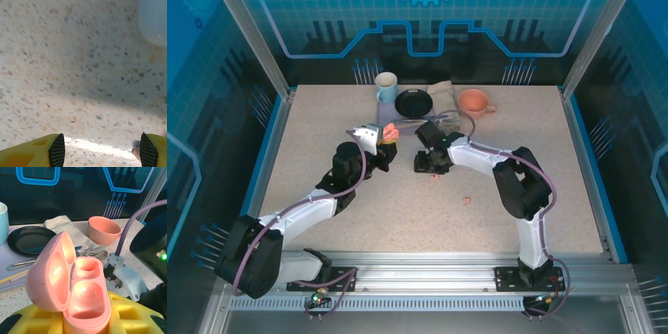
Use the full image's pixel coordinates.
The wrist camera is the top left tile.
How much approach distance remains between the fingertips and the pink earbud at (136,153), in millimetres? roughly 16 millimetres
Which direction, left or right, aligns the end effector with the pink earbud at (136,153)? right
